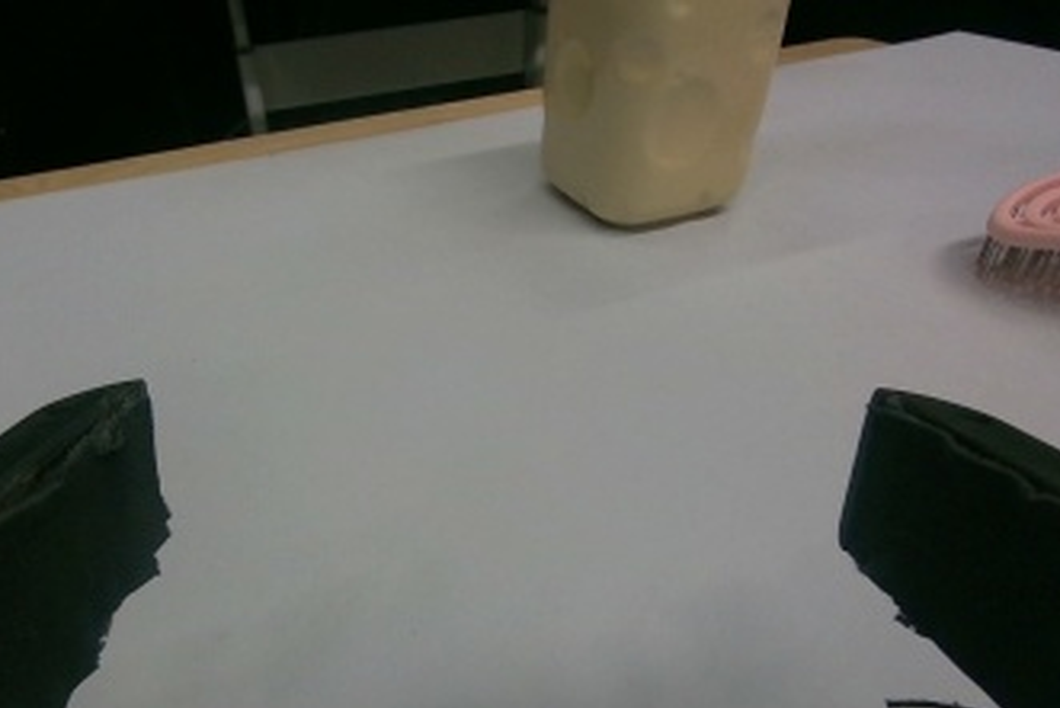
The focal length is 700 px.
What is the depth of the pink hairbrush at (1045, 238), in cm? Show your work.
Actual size ~ 5.0 cm
Opposite edges: (1045, 177), (1045, 296)
Size in pixels = 296 - 177 = 119 px
Depth = focal length * actual size / size in pixels = 700 * 5.0 / 119 = 29.4 cm
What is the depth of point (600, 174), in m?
0.316
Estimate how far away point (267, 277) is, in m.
0.304
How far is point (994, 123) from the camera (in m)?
0.426
